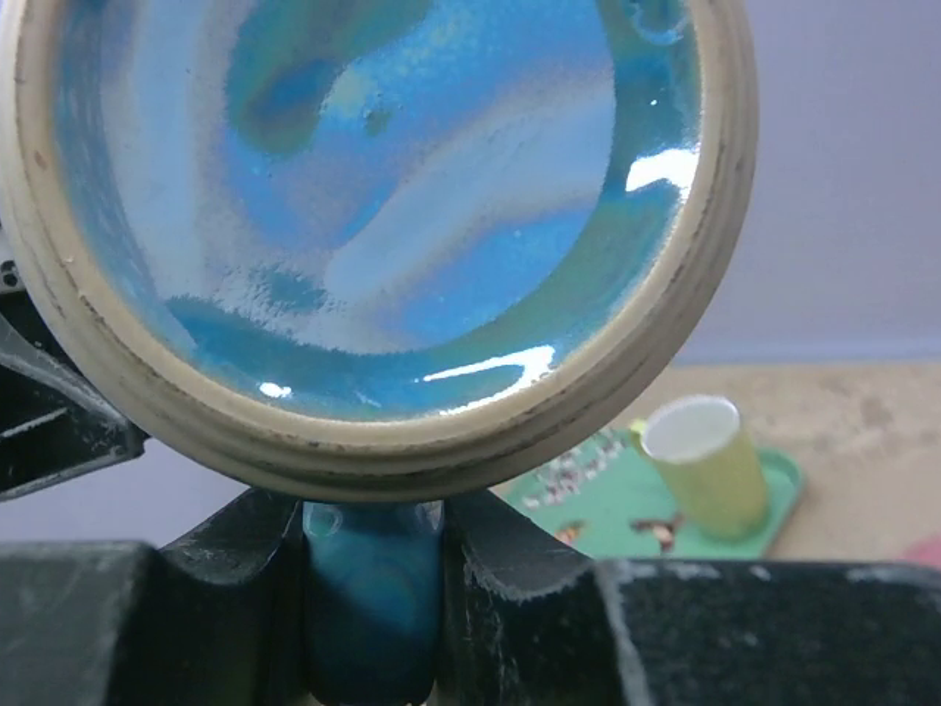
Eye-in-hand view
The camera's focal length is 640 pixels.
With the gripper camera view in mind, would the mug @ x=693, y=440 be wider than 30 mm?
A: Yes
B: No
-> A
In camera terms, the target is the tray @ x=593, y=496: what left/right, up/down and forward/back move should the mug @ x=693, y=440 make to get there?
A: 41 mm to the left, 81 mm up, 148 mm forward
B: 41 mm to the left, 81 mm down, 148 mm forward
C: 41 mm to the right, 81 mm down, 148 mm forward
D: 41 mm to the right, 81 mm up, 148 mm forward
-> B
